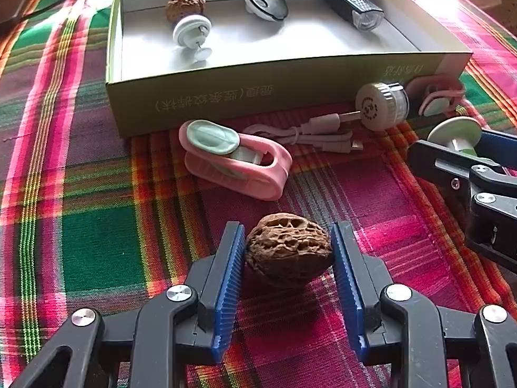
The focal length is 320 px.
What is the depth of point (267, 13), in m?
0.226
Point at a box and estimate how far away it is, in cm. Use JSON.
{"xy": [314, 57], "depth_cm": 15.6}
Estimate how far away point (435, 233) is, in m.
0.144
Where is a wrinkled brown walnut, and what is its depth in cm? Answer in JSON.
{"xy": [287, 250], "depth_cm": 10.2}
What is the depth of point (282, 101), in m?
0.171
